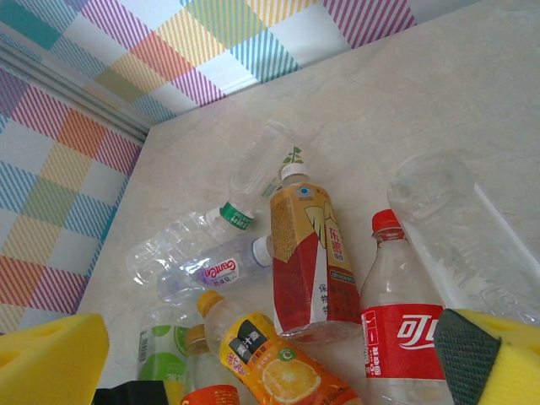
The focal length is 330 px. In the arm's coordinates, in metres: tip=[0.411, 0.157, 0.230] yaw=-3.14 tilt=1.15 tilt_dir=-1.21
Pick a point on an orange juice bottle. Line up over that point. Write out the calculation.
Orange juice bottle: pixel (270, 364)
Going straight down, the gripper lands at: (433, 372)
Offset right in the picture ≈ -0.126 m
Offset up in the picture ≈ 0.014 m
Picture right, in the arm's axes = (cos(yaw), sin(yaw)) = (cos(-3.14), sin(-3.14)) = (-1.000, -0.002)
Picture up, in the arm's axes = (-sin(yaw), cos(yaw)) = (0.002, -1.000)
Move = offset right * picture right + offset up * picture up = -0.126 * (-1.000, -0.002) + 0.014 * (0.002, -1.000) = (0.126, -0.014) m
New position = tip + move = (0.411, 0.157) + (0.126, -0.014) = (0.537, 0.143) m
Length of the move = sqrt(0.126^2 + (-0.014)^2) = 0.127 m
Lined up to begin with (within 0.02 m)? 0.127 >= 0.02, so no
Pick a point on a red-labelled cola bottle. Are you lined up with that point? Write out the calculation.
Red-labelled cola bottle: pixel (405, 330)
Going straight down, the gripper lands at: (433, 372)
Offset right in the picture ≈ -0.010 m
Offset up in the picture ≈ 0.025 m
Picture right, in the arm's axes = (cos(yaw), sin(yaw)) = (cos(-3.14), sin(-3.14)) = (-1.000, -0.002)
Picture up, in the arm's axes = (-sin(yaw), cos(yaw)) = (0.002, -1.000)
Move = offset right * picture right + offset up * picture up = -0.010 * (-1.000, -0.002) + 0.025 * (0.002, -1.000) = (0.010, -0.025) m
New position = tip + move = (0.411, 0.157) + (0.010, -0.025) = (0.421, 0.132) m
Length of the move = sqrt(0.010^2 + (-0.025)^2) = 0.027 m
Lined up (within 0.02 m)? 0.027 >= 0.02, so no
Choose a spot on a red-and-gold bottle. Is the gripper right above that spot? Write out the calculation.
Red-and-gold bottle: pixel (308, 262)
Going straight down, the gripper lands at: (433, 372)
Offset right in the picture ≈ -0.076 m
Offset up in the picture ≈ 0.087 m
Picture right, in the arm's axes = (cos(yaw), sin(yaw)) = (cos(-3.14), sin(-3.14)) = (-1.000, -0.002)
Picture up, in the arm's axes = (-sin(yaw), cos(yaw)) = (0.002, -1.000)
Move = offset right * picture right + offset up * picture up = -0.076 * (-1.000, -0.002) + 0.087 * (0.002, -1.000) = (0.076, -0.087) m
New position = tip + move = (0.411, 0.157) + (0.076, -0.087) = (0.487, 0.070) m
Length of the move = sqrt(0.076^2 + (-0.087)^2) = 0.116 m
Lined up (within 0.02 m)? 0.116 >= 0.02, so no
